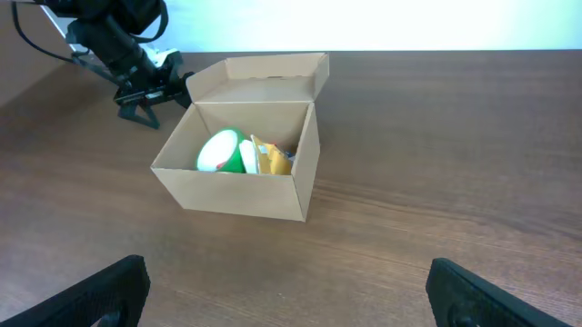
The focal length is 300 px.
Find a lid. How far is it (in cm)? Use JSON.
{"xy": [282, 77], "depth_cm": 53.7}
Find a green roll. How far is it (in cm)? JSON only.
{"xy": [219, 155], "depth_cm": 40.8}
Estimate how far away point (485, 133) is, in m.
0.45
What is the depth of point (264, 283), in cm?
35.3
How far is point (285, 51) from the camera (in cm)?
74.0
